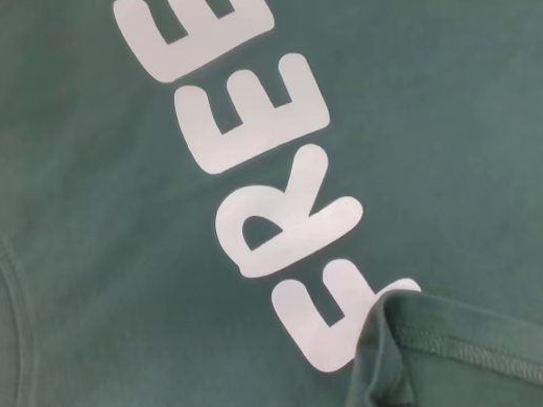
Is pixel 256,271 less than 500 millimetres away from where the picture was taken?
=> yep
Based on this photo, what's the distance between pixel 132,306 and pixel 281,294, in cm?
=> about 5.0 centimetres
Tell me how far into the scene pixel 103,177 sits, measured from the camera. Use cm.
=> about 22.1 centimetres
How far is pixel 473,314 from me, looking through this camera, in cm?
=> about 22.4 centimetres
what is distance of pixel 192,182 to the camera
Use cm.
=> about 22.4 centimetres
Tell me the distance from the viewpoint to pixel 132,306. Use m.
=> about 0.211 metres
